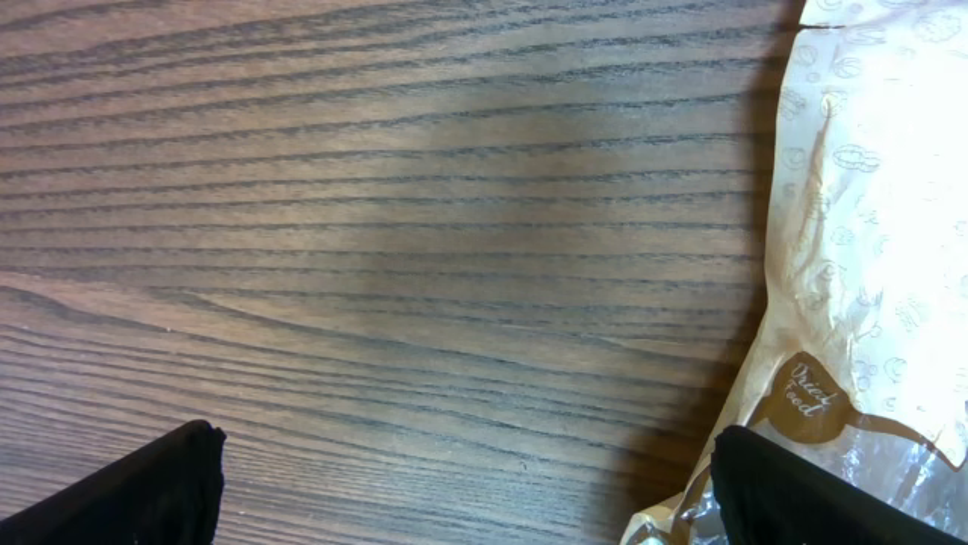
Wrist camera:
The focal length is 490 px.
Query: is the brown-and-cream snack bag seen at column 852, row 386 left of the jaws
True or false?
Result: false
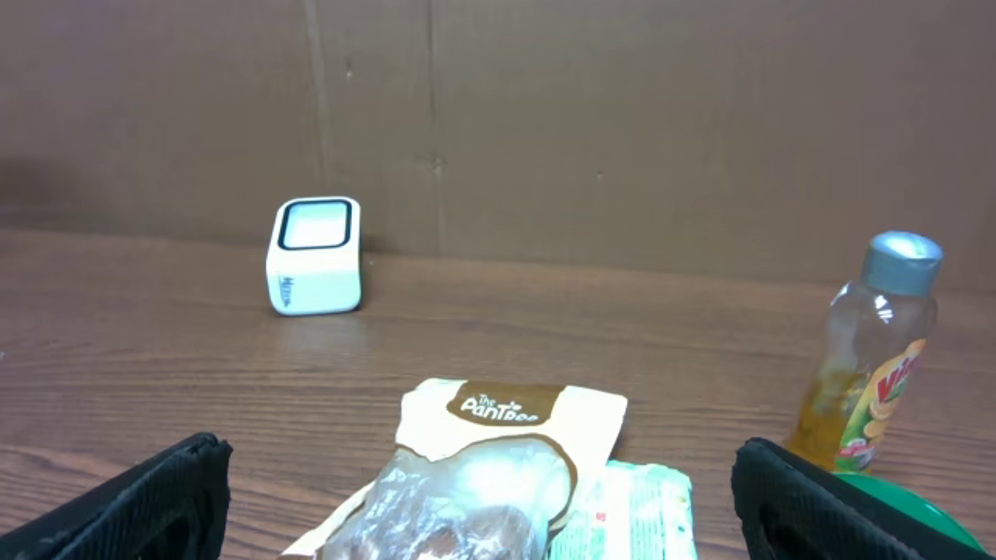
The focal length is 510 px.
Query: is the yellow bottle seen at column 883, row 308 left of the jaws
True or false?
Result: false
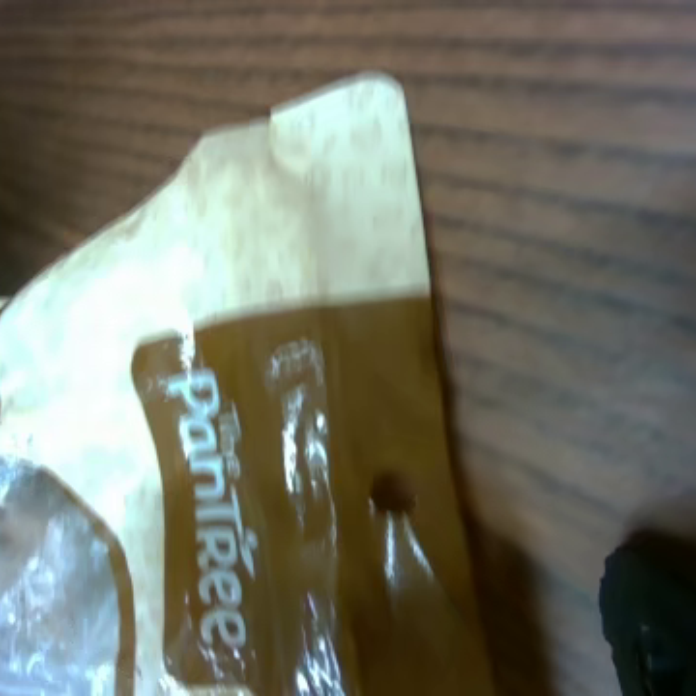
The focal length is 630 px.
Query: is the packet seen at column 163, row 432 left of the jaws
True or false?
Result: true
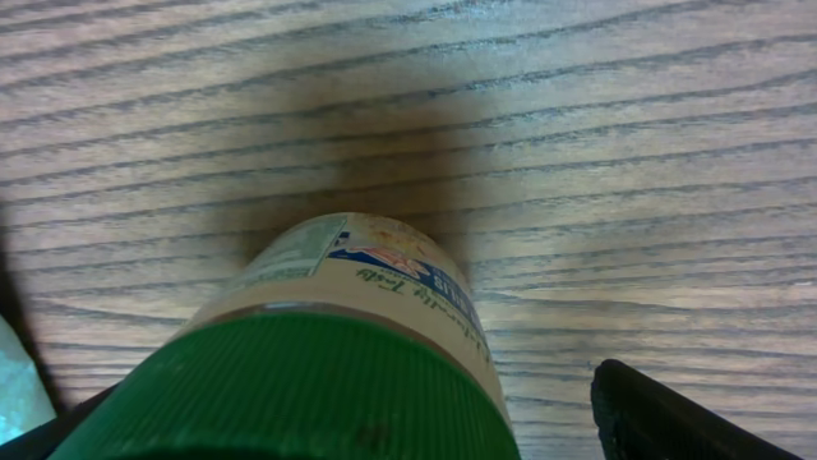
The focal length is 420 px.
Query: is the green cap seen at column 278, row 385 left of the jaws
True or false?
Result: true
